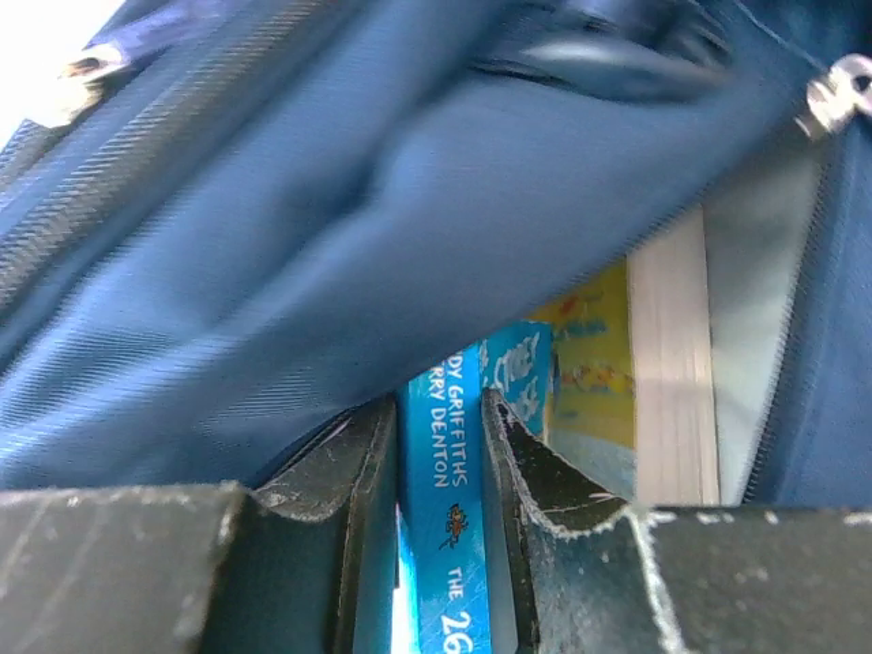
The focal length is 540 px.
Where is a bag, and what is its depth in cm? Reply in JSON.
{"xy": [262, 198], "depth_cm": 9.9}
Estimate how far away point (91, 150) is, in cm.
9.4
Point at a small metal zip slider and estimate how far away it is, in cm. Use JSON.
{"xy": [837, 96], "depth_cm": 12.0}
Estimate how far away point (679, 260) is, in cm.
19.8
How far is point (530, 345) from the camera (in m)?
0.165
